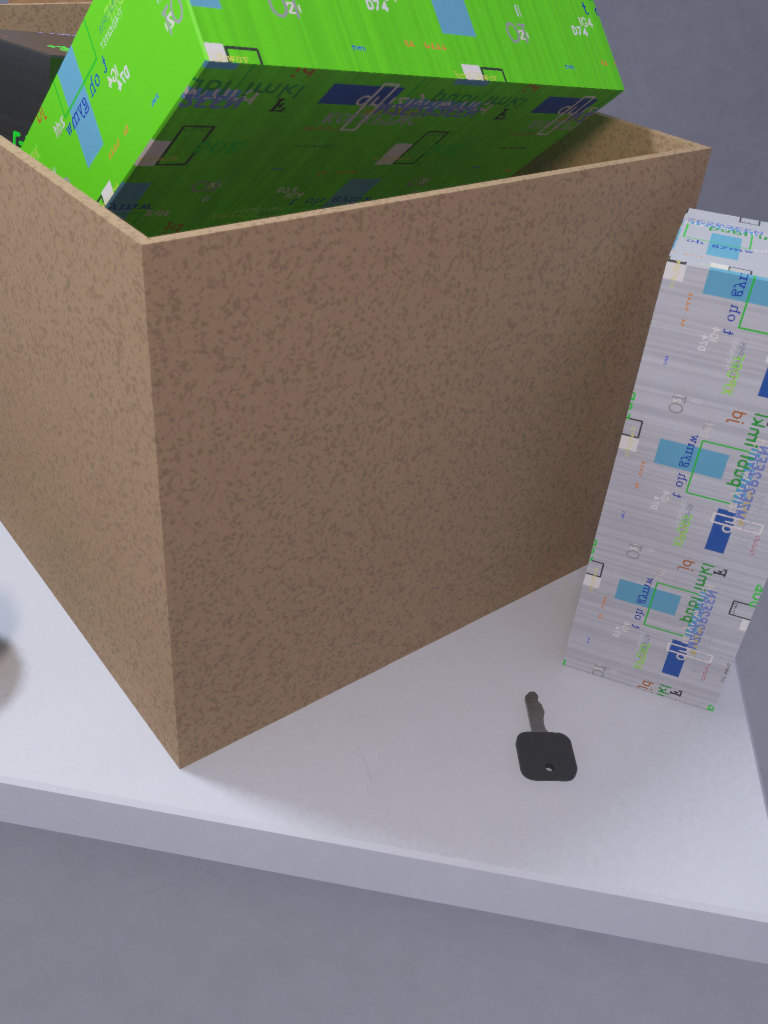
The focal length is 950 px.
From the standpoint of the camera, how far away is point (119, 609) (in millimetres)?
384

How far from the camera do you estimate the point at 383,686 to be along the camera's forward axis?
0.433 meters

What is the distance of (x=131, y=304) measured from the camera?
277 mm

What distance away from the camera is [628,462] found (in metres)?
0.383

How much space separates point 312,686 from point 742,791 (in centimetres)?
18.8

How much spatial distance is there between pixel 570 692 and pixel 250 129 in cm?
27.7

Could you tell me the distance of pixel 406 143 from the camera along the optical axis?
0.384 meters

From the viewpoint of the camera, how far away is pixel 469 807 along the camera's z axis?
1.255ft

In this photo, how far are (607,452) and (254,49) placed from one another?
26.1cm

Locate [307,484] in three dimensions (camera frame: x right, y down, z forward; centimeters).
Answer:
(-2.8, -1.0, 34.8)

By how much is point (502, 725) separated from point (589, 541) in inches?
5.17

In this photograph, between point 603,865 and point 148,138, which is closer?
point 148,138

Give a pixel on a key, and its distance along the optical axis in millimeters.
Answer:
[544, 748], 407 millimeters

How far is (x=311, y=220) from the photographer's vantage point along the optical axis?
0.290 metres

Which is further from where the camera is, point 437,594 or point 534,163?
point 534,163

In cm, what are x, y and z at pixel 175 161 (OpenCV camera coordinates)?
(-7.4, -12.4, 33.5)

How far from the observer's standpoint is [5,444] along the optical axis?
0.449 m

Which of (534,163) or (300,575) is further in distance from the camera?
(534,163)
